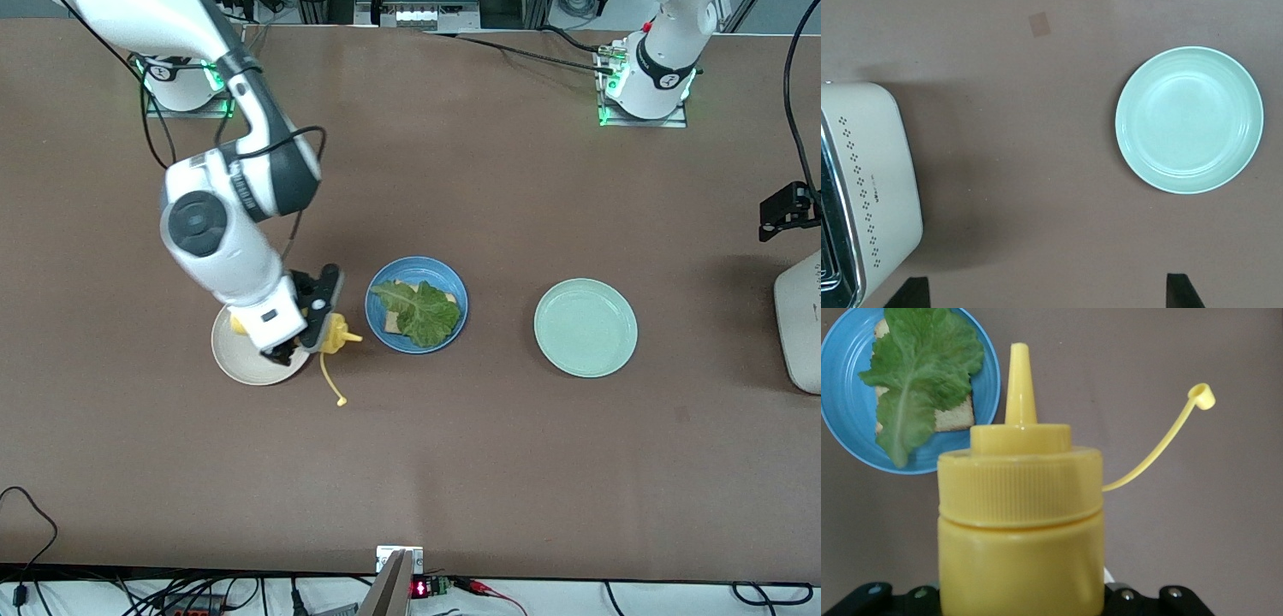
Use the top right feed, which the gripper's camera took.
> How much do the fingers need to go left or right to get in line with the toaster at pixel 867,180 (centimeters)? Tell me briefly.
Estimate: 21.7 cm left.
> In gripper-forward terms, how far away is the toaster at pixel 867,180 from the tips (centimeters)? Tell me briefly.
Approximately 26.9 cm.
